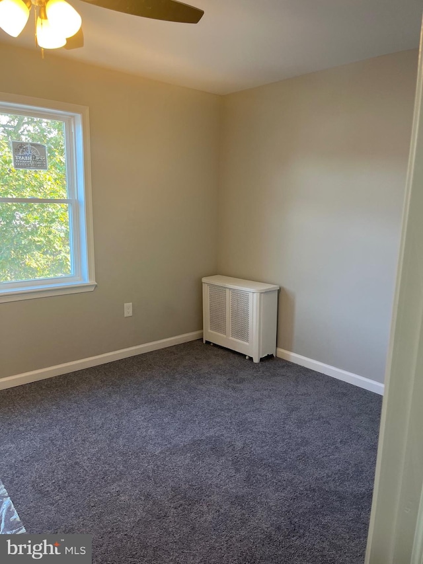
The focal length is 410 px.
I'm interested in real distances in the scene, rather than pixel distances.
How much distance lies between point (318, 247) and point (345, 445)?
157 cm

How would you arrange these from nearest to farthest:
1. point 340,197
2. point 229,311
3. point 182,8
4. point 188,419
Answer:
point 182,8 < point 188,419 < point 340,197 < point 229,311

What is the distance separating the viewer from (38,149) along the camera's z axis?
308cm

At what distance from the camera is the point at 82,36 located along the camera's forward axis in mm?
1878

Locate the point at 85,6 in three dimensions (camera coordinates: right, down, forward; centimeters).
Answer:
(-65, -143, 213)

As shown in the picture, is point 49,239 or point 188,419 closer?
point 188,419

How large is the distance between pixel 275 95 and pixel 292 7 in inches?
54.9

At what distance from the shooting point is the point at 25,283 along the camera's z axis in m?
3.13

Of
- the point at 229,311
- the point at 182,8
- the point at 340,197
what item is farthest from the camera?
the point at 229,311

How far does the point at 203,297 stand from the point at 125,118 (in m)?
1.75

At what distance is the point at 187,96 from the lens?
12.3ft

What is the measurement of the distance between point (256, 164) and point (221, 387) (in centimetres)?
200

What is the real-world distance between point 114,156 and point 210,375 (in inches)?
77.4

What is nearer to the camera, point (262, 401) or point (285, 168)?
point (262, 401)

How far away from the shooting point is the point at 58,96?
3.03 m

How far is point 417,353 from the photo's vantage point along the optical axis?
0.45 meters

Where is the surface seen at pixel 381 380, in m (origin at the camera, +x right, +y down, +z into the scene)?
(1.26, 0.73, 3.04)

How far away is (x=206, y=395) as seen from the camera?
3018mm

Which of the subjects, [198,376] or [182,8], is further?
[198,376]

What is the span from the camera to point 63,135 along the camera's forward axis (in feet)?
10.5

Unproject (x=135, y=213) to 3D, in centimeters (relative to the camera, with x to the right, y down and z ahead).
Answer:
(-66, -59, 358)

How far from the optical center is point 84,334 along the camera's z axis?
3439 millimetres

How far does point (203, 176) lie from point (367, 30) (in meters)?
1.93
